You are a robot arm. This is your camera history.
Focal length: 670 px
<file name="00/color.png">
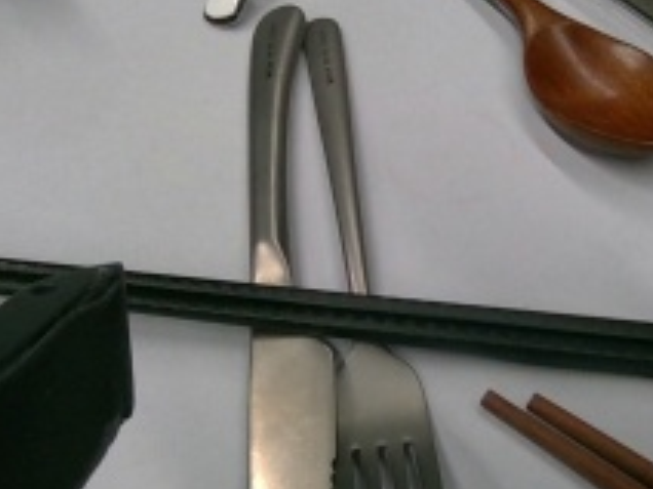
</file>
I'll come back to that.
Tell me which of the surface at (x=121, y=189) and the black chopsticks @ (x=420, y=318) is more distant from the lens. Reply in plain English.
The surface at (x=121, y=189) is further away.
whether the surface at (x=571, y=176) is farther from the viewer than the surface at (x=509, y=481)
yes
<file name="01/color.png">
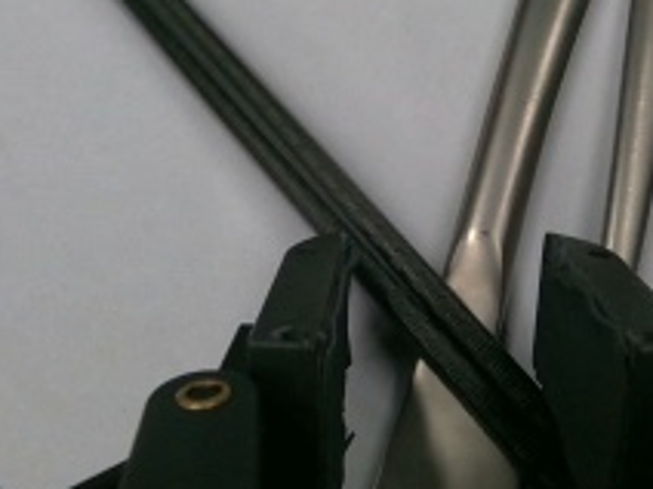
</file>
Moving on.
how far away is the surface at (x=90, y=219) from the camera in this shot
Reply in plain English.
Roughly 0.119 m from the viewpoint.
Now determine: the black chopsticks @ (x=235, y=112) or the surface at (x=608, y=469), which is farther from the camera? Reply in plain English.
My answer is the black chopsticks @ (x=235, y=112).
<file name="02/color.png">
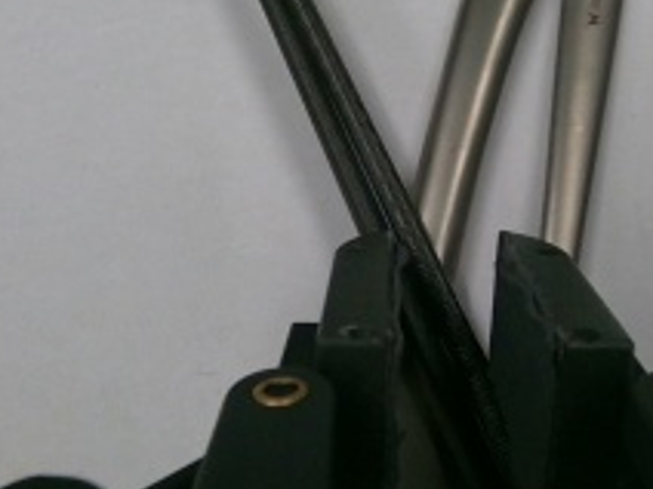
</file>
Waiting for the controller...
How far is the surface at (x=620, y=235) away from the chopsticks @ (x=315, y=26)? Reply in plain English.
Around 0.070 m.
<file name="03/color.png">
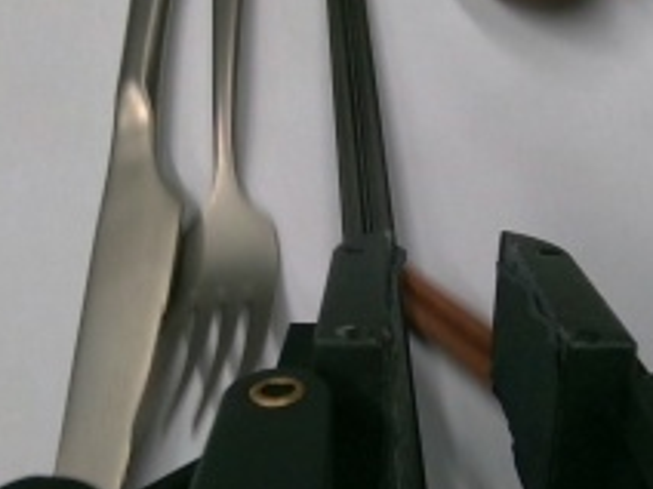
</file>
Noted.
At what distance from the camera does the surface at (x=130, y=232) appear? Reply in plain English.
Maybe 0.151 m.
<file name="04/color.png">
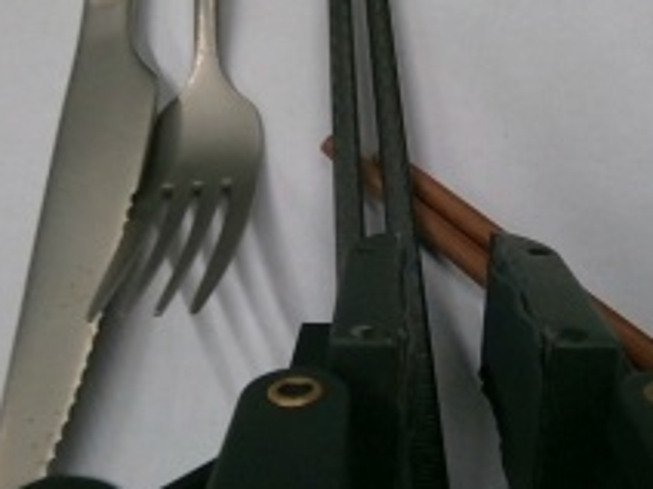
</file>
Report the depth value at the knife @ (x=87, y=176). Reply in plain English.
Close to 0.131 m.
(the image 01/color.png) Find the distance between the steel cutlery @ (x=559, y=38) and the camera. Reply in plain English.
Close to 0.120 m.
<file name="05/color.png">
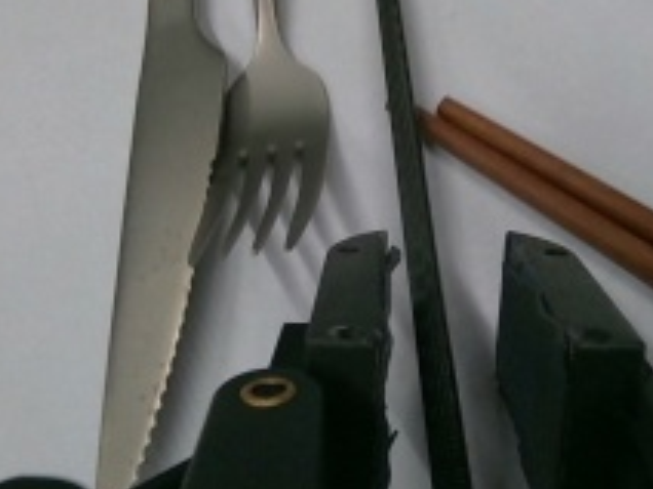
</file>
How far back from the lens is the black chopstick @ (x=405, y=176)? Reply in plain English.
Maybe 0.128 m.
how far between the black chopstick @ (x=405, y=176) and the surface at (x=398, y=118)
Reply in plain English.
It comes to 0.014 m.
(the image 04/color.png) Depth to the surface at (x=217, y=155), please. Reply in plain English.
The depth is 0.134 m.
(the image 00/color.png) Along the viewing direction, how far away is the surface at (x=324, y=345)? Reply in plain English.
0.161 m or so.
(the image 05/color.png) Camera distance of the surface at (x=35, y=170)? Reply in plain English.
About 0.148 m from the camera.
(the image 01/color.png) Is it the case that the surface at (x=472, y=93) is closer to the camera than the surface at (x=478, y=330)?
no
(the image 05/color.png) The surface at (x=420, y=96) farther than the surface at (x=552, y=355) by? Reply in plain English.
By about 0.067 m.
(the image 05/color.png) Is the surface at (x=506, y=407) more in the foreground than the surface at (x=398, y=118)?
yes
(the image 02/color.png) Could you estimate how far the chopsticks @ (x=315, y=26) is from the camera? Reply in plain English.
Approximately 0.129 m.
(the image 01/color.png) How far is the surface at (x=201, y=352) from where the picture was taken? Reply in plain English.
It's 0.111 m away.
